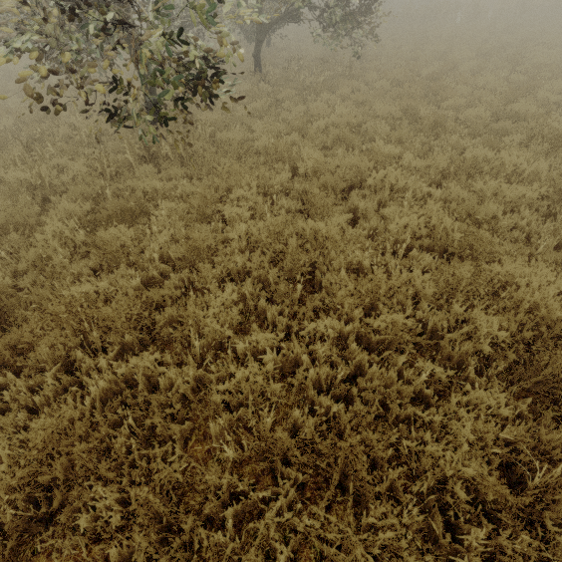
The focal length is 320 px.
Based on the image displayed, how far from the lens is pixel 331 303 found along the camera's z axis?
3.77 metres

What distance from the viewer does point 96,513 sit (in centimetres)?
243

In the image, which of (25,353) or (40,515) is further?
(25,353)

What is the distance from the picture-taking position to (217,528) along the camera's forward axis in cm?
250

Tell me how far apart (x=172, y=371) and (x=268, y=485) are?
4.40 ft

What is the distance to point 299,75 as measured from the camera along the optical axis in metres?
12.1

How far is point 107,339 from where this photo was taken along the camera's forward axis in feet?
11.0

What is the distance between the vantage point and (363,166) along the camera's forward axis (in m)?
5.98

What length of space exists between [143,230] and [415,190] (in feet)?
15.8

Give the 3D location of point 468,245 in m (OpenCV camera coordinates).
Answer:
(2.48, -0.47, 4.32)

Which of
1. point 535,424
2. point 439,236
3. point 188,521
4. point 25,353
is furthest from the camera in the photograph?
point 439,236

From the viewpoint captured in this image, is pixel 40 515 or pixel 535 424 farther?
pixel 535 424

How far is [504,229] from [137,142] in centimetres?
842

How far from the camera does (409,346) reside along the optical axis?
3342 millimetres

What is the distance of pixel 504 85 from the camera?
1027 centimetres

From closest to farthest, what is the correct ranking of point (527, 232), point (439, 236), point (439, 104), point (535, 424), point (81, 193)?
point (535, 424), point (439, 236), point (527, 232), point (81, 193), point (439, 104)

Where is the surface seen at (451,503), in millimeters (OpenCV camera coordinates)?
(1254, 1639, 2423)

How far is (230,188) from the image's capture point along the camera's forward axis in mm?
5988

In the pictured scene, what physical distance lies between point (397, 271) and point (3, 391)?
4532mm

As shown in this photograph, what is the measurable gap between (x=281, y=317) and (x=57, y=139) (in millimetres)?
7319

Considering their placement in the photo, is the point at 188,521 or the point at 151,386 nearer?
the point at 188,521

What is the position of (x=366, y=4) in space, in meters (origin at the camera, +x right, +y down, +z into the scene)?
(3.15, -10.30, 11.82)

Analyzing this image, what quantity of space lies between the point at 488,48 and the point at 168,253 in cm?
1864
